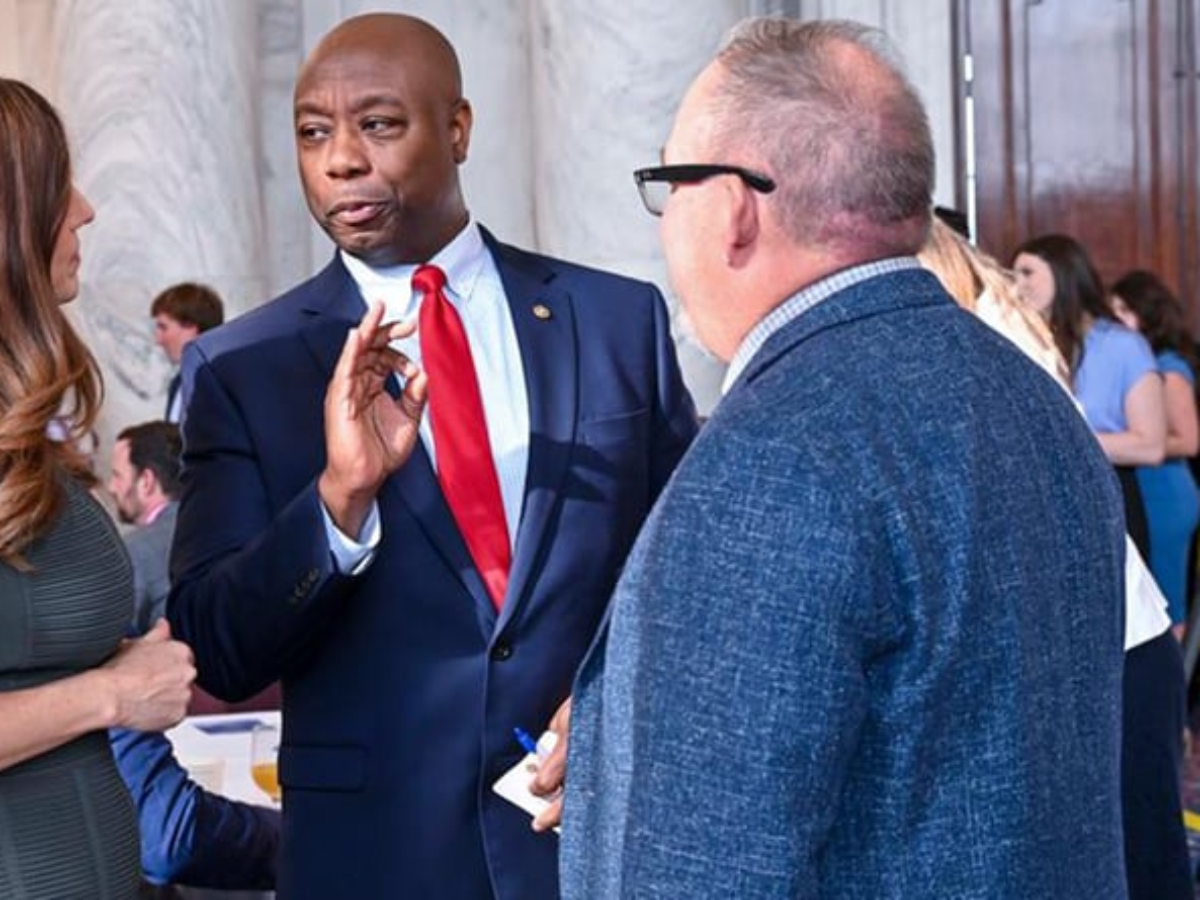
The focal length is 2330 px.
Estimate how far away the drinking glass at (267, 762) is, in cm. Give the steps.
Edge pixels: (268, 722), (268, 798)
Physical size ≈ 13.4 cm
Apparent size = 798 − 722 = 76 px
Depth = focal length × physical size / apparent size = 2330 × 13.4 / 76 = 410.8 cm
